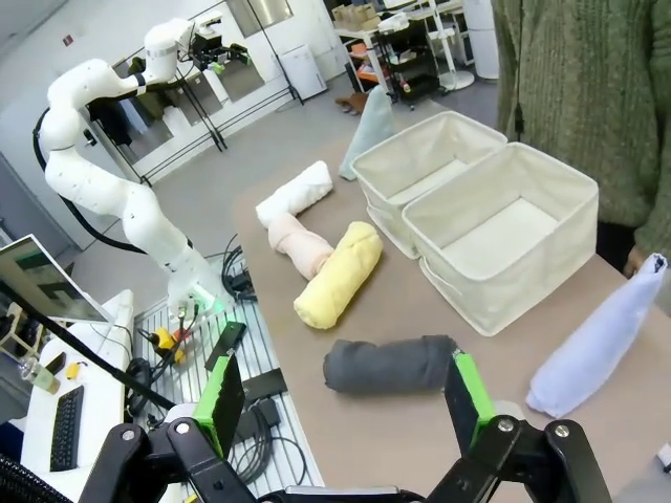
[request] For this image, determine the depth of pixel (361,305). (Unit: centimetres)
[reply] 71.3 cm.
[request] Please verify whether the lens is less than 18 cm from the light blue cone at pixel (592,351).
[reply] No.
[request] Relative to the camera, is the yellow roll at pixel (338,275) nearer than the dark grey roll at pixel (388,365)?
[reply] No.
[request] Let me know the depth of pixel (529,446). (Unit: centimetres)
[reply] 8.6 cm.
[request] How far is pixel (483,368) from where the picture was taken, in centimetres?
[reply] 53.6 cm.
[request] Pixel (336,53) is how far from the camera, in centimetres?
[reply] 407.4 cm.
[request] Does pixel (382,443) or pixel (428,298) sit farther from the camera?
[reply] Pixel (428,298).
